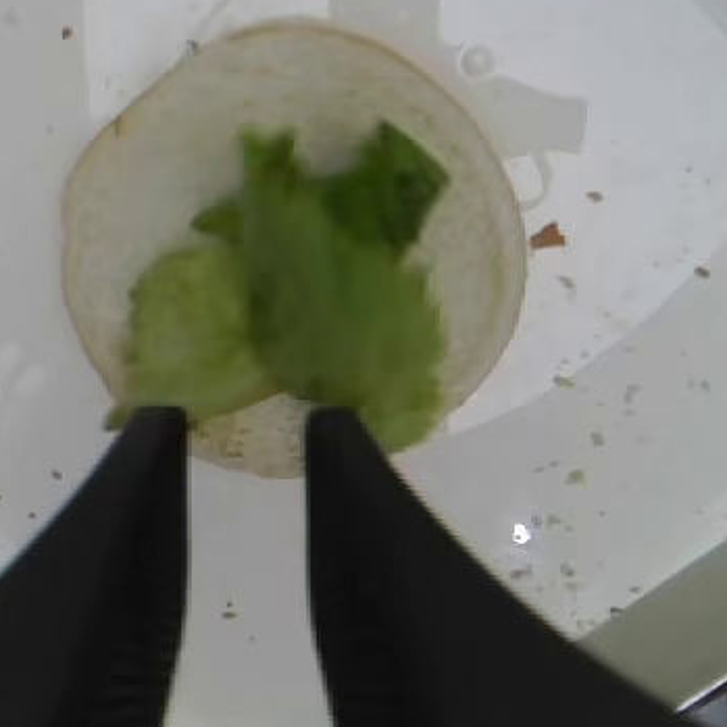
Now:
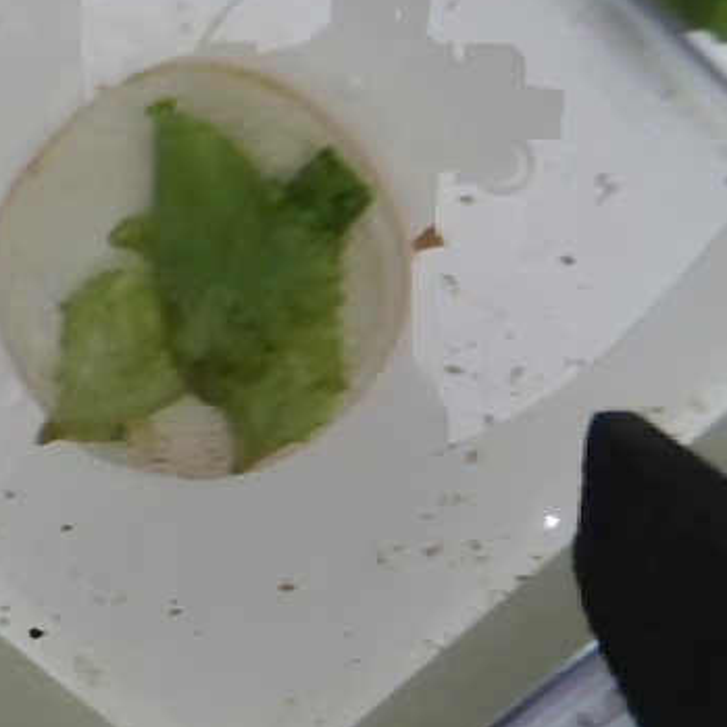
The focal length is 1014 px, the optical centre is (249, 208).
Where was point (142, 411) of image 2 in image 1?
[225, 408]
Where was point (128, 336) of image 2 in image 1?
[209, 322]
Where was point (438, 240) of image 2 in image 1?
[559, 237]
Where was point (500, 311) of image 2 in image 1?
[620, 320]
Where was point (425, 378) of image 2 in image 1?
[527, 386]
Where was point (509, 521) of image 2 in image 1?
[601, 545]
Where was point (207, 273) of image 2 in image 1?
[308, 261]
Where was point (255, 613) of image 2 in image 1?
hidden
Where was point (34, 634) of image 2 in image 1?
hidden
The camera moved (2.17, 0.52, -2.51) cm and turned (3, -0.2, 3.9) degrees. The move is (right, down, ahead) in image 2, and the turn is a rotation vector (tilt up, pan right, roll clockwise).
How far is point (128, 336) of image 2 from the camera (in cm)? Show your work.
In image 1: (209, 322)
Lens distortion: small
Without the rotation = (209, 322) rotated by (-3, 0.2, -3.9) degrees = (222, 378)
Disparity in x = 222 - 128 = 94 px
Pixels from centre = 222 - 249 = -27 px
Depth = (focal length * move right - pixels from centre * move ahead) / disparity = (1014 * 2.17 - (-27) * (-2.51)) / 94 = (2200.38 - 67.77) / 94 = 2132.61 / 94 = 22.7 cm
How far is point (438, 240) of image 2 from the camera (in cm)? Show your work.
In image 1: (559, 237)
Lens distortion: small
Without the rotation = (559, 237) rotated by (-3, 0.2, -3.9) degrees = (567, 269)
Disparity in x = 567 - 438 = 129 px
Pixels from centre = 567 - 249 = 318 px
Depth = (focal length * move right - pixels from centre * move ahead) / disparity = (1014 * 2.17 - 318 * (-2.51)) / 129 = (2200.38 - (-798.18)) / 129 = 2998.56 / 129 = 23.2 cm
